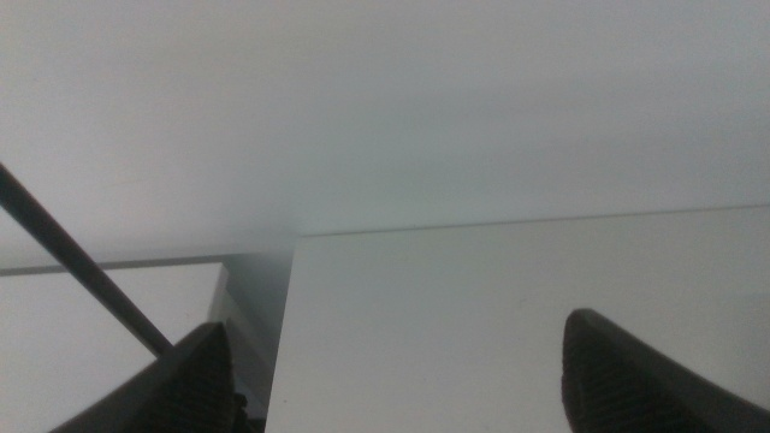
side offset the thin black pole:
23 centimeters to the left
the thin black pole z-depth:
34 centimeters
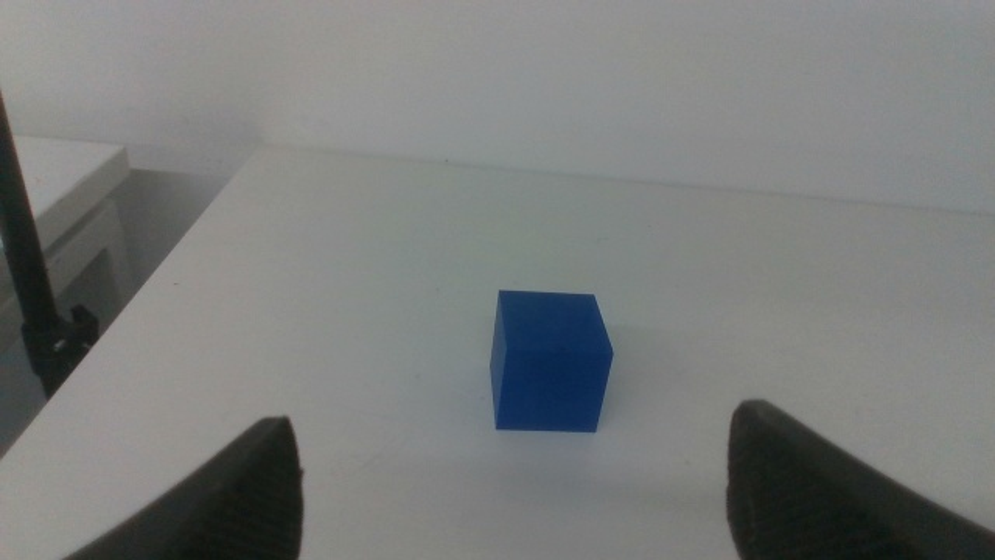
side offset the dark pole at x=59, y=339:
29 centimeters to the left
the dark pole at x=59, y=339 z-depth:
46 centimeters
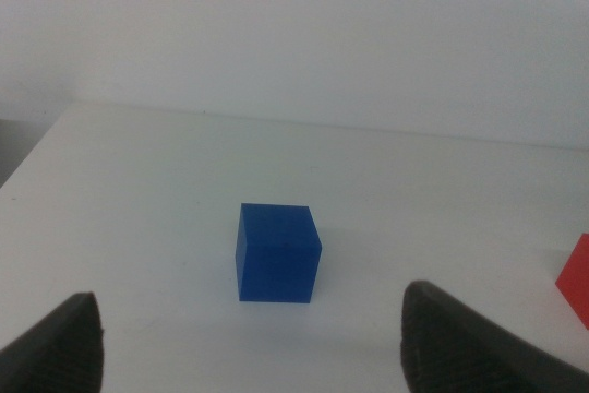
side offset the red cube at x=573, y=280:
24 centimeters to the right
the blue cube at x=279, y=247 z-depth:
31 centimeters
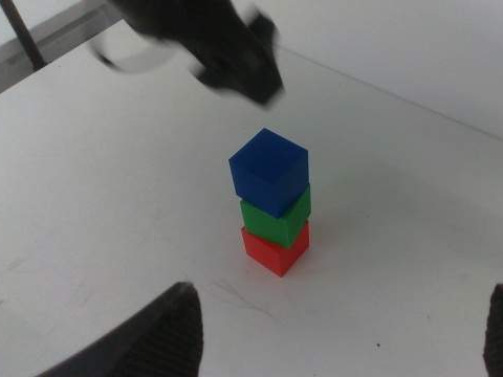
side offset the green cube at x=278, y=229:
5 centimeters to the left
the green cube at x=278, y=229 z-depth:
45 centimeters
